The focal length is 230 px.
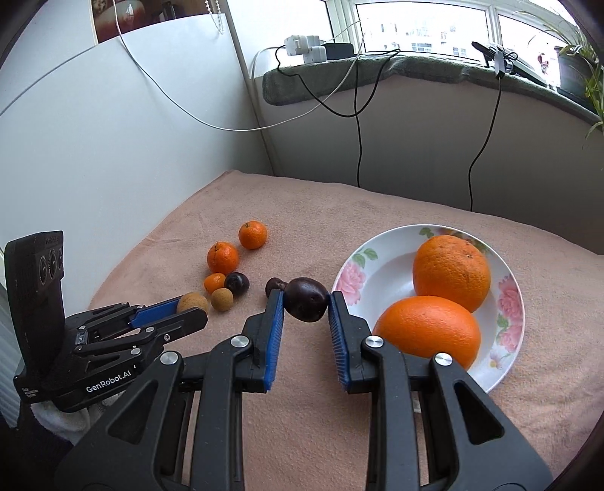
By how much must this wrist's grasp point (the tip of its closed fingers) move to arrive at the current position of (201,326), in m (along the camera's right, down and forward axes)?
(-0.081, 0.032, 0.031)

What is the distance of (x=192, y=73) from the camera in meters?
0.34

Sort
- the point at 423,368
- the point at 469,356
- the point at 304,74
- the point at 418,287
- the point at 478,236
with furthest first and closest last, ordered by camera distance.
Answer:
1. the point at 304,74
2. the point at 478,236
3. the point at 418,287
4. the point at 469,356
5. the point at 423,368

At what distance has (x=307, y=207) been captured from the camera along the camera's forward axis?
0.33 meters

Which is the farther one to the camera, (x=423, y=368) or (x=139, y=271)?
(x=139, y=271)

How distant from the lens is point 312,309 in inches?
4.44

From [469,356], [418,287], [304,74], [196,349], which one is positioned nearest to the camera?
[469,356]

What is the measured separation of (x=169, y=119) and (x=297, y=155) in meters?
0.31

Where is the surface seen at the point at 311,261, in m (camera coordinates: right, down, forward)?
(0.009, 0.026, 0.262)

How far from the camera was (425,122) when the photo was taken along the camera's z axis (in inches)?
12.85

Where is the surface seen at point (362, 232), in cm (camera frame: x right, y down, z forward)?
(7.1, -0.7, 27.7)

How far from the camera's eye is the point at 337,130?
43.4cm

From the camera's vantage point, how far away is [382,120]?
368 mm

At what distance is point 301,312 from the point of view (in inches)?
4.46

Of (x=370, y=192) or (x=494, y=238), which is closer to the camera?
(x=494, y=238)

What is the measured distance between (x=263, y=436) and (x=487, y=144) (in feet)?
1.61

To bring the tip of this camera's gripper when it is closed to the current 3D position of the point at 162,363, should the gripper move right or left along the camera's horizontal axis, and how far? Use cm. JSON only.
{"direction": "left", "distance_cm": 4.9}

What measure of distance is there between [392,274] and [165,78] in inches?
19.17

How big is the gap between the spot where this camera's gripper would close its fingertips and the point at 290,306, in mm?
16

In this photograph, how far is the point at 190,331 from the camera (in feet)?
0.50

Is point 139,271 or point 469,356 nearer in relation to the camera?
point 469,356

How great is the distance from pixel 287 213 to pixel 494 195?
0.39 m

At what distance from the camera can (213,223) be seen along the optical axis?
0.36 meters

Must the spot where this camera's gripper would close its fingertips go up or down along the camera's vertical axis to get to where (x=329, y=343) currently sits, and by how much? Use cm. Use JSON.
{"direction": "down", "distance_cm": 5.5}

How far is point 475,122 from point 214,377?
1.461 ft

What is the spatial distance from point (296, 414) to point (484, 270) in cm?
18.4

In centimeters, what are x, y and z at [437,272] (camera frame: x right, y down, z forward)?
(10.0, 2.5, 15.1)
